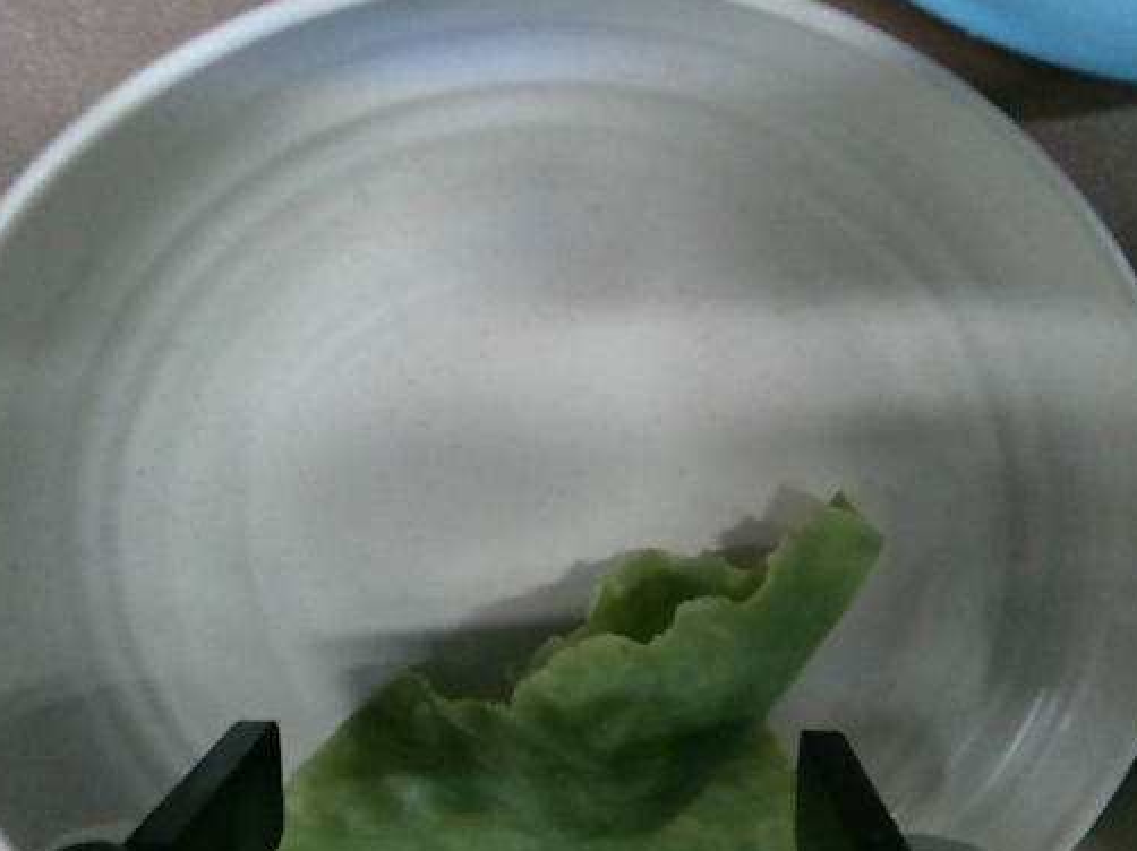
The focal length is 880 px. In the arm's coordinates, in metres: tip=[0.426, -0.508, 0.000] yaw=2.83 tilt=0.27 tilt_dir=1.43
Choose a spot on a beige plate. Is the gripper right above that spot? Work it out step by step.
Beige plate: at (431, 293)
Going straight down, the gripper lands at: (540, 771)
Error right in the image ≈ -0.012 m
Error up in the image ≈ 0.091 m
Image right, in the arm's axes = (cos(yaw), sin(yaw)) = (cos(2.83), sin(2.83)) = (-0.952, 0.307)
Image up, in the arm's axes = (-sin(yaw), cos(yaw)) = (-0.307, -0.952)
Move = error right × image right + error up × image up = -0.012 × (-0.952, 0.307) + 0.091 × (-0.307, -0.952) = (-0.017, -0.090) m
Target = tip + move = (0.426, -0.508) + (-0.017, -0.090) = (0.409, -0.598) m
Length of the move = √((-0.017)² + (-0.090)²) = 0.092 m
Lined up (within 0.02 m)? 0.092 ≥ 0.02, so no
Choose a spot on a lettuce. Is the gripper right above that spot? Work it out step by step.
Lettuce: at (592, 791)
Going straight down, the gripper lands at: (540, 771)
Error right in the image ≈ 0.009 m
Error up in the image ≈ 0.006 m (measured parallel to the ground, though from here the point appears below the landing spot)
Image right, in the arm's axes = (cos(yaw), sin(yaw)) = (cos(2.83), sin(2.83)) = (-0.952, 0.307)
Image up, in the arm's axes = (-sin(yaw), cos(yaw)) = (-0.307, -0.952)
Move = error right × image right + error up × image up = 0.009 × (-0.952, 0.307) + 0.006 × (-0.307, -0.952) = (-0.010, -0.003) m
Target = tip + move = (0.426, -0.508) + (-0.010, -0.003) = (0.416, -0.511) m
Length of the move = √((-0.010)² + (-0.003)²) = 0.010 m
Lined up (within 0.02 m)? 0.010 < 0.02, so yes
